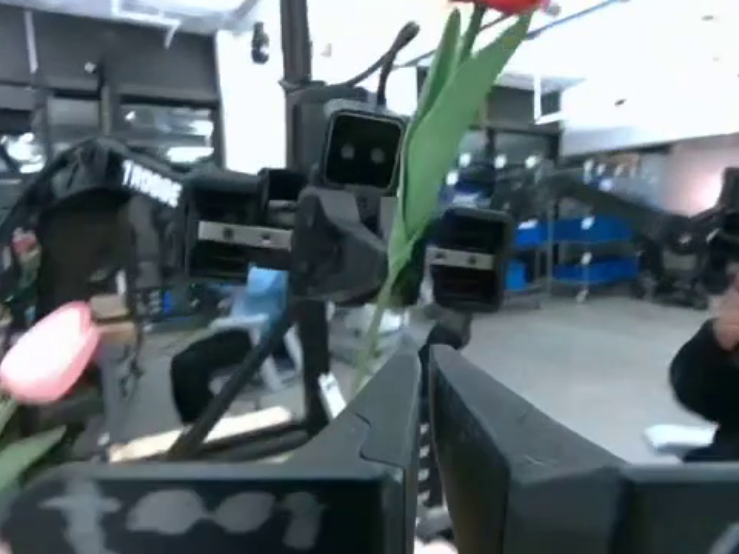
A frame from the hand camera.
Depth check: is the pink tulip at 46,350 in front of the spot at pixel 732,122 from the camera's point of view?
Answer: Yep
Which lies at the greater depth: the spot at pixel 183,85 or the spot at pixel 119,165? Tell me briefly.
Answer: Probably the spot at pixel 183,85.
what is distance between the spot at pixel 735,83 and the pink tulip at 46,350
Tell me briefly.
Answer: ~20 ft
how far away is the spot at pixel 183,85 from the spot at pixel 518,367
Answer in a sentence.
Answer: They're about 12 ft apart.
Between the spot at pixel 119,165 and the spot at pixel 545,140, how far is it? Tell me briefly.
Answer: 19 ft or so.
